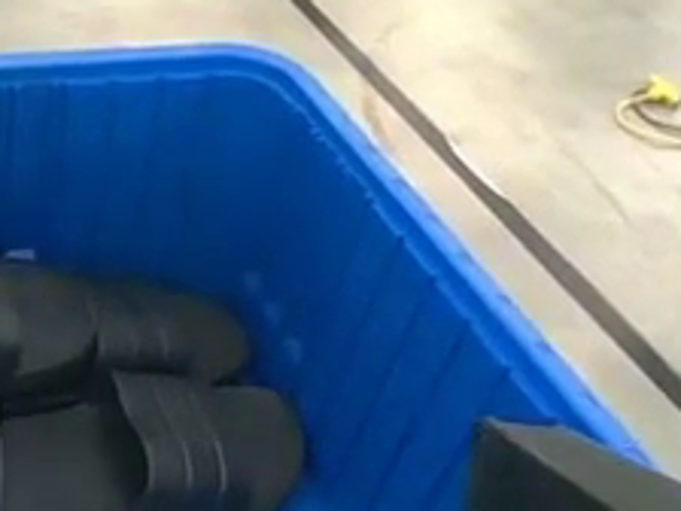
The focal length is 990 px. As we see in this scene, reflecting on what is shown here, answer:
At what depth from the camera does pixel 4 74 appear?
54.9 centimetres

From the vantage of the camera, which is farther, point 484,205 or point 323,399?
point 484,205

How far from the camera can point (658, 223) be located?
2753 millimetres

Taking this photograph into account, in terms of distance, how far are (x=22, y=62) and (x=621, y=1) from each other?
3.520 metres

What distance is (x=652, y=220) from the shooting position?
2759 mm

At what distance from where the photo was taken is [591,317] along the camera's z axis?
93.64 inches

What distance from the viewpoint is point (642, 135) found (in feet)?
10.119

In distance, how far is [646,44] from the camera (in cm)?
355.8

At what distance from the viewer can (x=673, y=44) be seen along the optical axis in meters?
3.606

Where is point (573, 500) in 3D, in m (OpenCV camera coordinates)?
(0.018, 0.020, 0.086)

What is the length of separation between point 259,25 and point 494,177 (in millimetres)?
853

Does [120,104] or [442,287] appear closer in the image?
[442,287]

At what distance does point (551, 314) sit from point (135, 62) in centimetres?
186.7

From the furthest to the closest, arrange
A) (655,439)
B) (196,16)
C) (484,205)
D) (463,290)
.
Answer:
(196,16)
(484,205)
(655,439)
(463,290)

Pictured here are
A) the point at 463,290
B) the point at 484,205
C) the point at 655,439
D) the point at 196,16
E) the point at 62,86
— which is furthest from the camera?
the point at 196,16

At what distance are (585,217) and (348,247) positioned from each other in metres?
2.184

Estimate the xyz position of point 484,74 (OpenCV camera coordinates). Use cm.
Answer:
(41.3, -54.4, 312.0)

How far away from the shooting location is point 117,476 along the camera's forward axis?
0.563 metres

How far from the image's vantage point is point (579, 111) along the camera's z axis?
3.100m

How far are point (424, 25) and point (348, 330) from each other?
110.32 inches

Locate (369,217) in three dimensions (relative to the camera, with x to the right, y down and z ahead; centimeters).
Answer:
(1.3, -2.1, 56.6)

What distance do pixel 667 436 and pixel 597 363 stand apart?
203 mm

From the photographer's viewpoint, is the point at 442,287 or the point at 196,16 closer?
the point at 442,287
